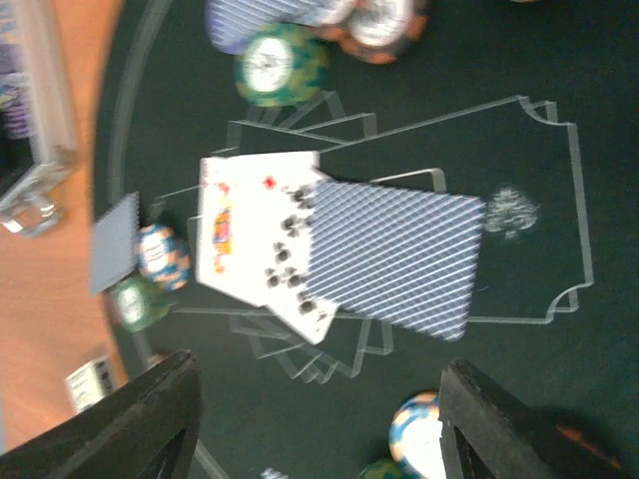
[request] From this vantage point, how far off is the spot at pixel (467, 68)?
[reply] Roughly 0.16 meters.
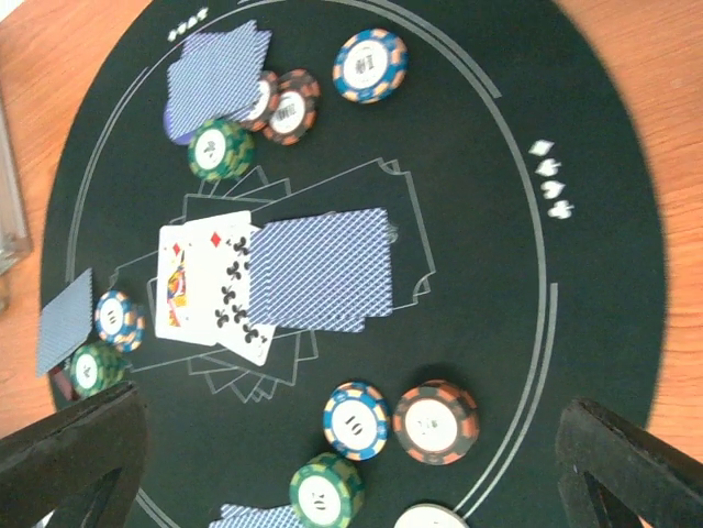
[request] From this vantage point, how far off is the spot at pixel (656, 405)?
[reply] Roughly 0.19 meters.
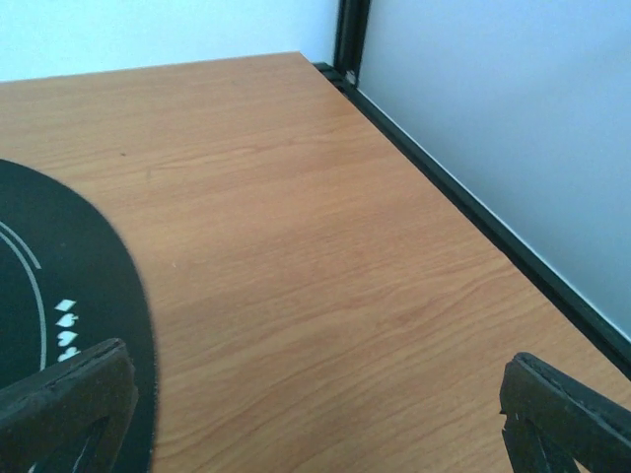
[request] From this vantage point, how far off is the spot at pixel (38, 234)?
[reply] Roughly 0.24 meters.
